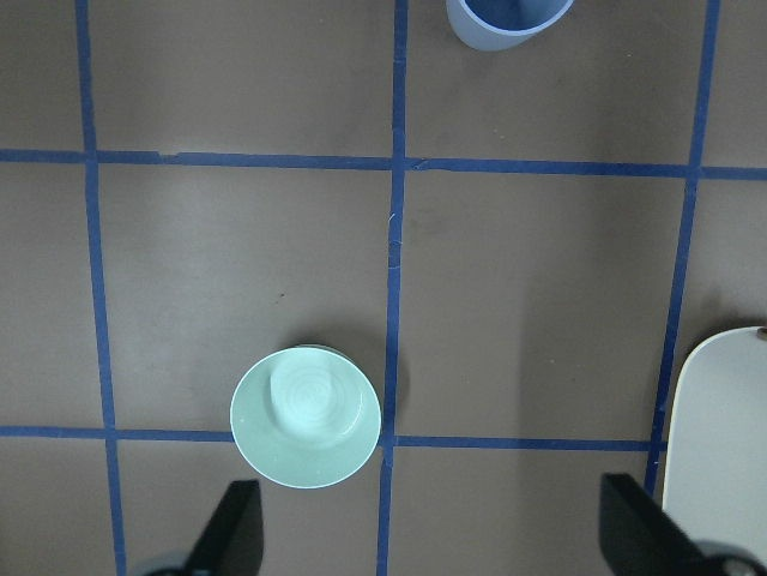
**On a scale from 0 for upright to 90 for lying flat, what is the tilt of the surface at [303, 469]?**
15 deg.

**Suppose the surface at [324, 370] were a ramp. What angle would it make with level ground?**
7 deg.

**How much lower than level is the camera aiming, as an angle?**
78 deg.

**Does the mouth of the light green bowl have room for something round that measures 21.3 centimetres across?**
No.

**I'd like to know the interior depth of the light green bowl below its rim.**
4.3 centimetres.

